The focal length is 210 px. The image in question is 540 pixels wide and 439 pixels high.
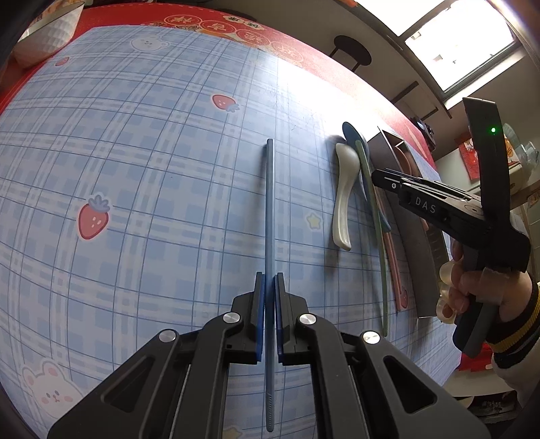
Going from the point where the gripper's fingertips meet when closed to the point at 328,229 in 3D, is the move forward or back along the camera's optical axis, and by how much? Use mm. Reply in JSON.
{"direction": "forward", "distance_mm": 53}

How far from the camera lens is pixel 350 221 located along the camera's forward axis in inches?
7.92

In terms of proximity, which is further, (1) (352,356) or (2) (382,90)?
(2) (382,90)

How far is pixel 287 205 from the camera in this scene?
17.1 cm

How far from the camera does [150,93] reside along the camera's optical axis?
0.477 feet

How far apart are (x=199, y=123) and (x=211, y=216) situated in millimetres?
88

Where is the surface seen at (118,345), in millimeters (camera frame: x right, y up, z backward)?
(-90, -73, -85)

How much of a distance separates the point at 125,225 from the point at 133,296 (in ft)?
0.147

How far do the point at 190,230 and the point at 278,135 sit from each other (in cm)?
13.0

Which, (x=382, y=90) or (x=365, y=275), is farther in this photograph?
(x=382, y=90)

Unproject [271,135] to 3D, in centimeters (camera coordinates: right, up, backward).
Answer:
(0.3, 8.8, -19.1)

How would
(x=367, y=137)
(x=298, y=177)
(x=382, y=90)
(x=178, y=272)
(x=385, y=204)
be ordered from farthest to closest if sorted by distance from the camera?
(x=382, y=90), (x=367, y=137), (x=385, y=204), (x=298, y=177), (x=178, y=272)

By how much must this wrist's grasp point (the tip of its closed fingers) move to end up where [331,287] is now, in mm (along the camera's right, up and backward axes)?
(54, -18, -35)

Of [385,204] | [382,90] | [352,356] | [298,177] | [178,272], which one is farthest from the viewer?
[382,90]

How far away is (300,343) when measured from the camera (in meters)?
0.069

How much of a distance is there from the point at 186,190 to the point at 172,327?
0.300 ft

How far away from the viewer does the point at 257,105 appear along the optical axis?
0.198 meters

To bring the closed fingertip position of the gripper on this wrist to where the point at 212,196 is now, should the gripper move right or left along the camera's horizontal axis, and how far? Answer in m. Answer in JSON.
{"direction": "left", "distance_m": 0.040}

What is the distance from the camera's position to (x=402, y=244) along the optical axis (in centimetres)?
24.1

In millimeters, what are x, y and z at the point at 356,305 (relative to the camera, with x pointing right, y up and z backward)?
(82, -75, -172)

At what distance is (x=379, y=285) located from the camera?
7.65 inches

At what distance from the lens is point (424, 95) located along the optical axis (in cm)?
97.1

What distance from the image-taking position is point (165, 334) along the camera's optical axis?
6.3 cm

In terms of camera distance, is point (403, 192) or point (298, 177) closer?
point (403, 192)

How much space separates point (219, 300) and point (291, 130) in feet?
0.589

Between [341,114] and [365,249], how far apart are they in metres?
0.213

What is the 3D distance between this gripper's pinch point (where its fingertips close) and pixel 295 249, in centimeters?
4.0
